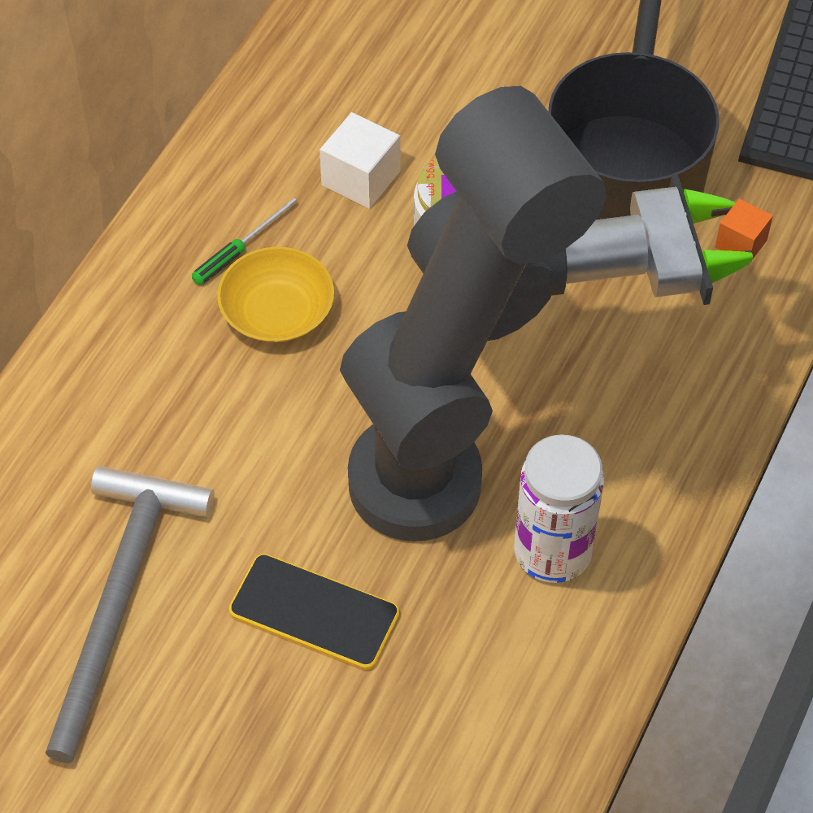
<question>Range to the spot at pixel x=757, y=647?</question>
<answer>Around 2.78 meters.</answer>
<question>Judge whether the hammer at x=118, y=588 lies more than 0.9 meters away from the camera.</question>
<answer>Yes.</answer>
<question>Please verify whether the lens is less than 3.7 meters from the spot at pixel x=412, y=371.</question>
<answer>Yes.</answer>
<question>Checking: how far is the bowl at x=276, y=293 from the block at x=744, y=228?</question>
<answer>Around 0.47 meters.</answer>
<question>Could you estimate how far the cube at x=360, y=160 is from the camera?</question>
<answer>Around 2.01 meters.</answer>
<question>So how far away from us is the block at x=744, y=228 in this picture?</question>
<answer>Around 1.80 meters.</answer>
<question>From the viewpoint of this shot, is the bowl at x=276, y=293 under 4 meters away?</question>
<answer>Yes.</answer>
